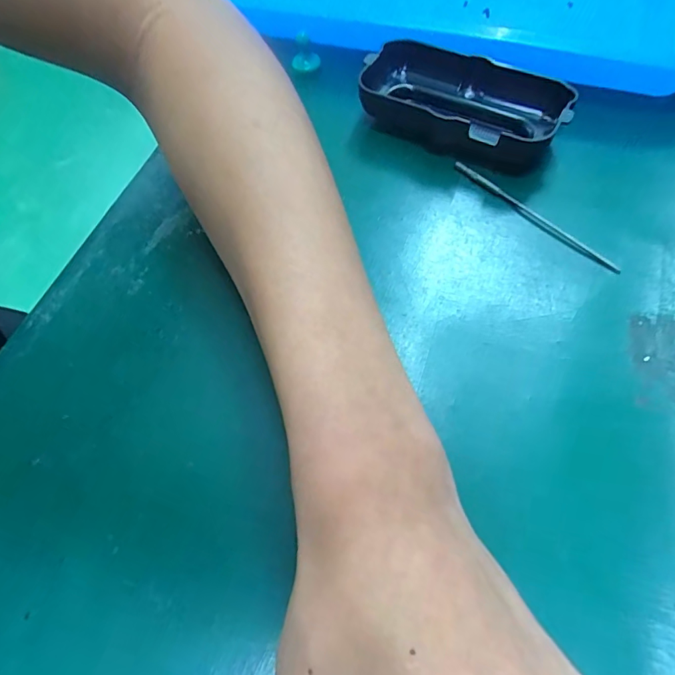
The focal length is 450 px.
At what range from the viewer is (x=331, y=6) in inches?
18.06

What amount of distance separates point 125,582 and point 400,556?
0.11 m

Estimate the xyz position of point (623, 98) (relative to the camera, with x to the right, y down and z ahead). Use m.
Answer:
(0.170, -0.142, 0.268)

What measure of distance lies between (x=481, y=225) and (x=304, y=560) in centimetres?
17.4

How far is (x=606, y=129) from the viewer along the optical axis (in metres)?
0.25

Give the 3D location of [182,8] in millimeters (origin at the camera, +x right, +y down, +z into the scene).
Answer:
(-70, -149, 204)

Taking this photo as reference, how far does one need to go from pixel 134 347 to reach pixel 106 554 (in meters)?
0.09

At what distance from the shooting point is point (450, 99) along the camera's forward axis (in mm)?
263

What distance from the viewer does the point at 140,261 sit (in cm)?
22.9

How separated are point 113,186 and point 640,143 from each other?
173.4 centimetres

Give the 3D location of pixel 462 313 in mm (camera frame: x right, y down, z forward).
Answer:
(56, -11, 203)

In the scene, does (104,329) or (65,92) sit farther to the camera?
(65,92)

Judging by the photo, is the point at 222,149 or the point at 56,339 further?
the point at 56,339

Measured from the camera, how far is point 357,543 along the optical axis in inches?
4.82

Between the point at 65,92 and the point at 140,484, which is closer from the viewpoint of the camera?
the point at 140,484

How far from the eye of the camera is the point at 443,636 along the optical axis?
0.360ft

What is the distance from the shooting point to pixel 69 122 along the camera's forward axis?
160.5 cm

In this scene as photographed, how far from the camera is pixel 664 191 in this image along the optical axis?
230mm

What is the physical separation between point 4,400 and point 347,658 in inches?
7.04

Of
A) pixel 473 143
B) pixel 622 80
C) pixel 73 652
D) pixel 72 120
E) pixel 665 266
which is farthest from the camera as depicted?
pixel 72 120

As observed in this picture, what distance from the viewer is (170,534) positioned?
0.17 metres

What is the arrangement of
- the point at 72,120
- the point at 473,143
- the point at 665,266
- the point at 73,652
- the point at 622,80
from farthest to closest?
the point at 72,120 > the point at 622,80 > the point at 473,143 > the point at 665,266 > the point at 73,652

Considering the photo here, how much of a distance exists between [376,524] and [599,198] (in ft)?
0.68
